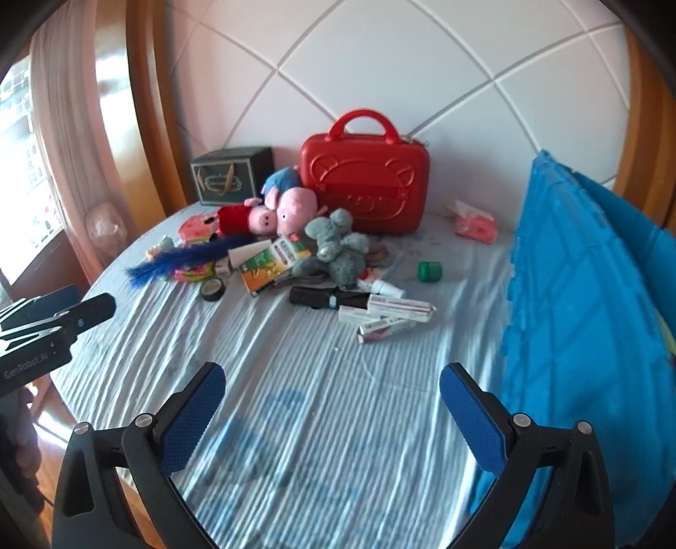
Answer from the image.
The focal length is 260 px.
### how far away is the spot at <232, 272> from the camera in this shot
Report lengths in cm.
54.0 cm

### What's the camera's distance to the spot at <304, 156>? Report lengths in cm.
52.0 cm

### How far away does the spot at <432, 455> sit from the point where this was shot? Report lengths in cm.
27.2 cm

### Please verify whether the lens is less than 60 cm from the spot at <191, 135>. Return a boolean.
false

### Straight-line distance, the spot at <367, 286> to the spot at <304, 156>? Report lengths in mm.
317 mm

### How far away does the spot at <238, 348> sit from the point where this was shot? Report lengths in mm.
406 mm

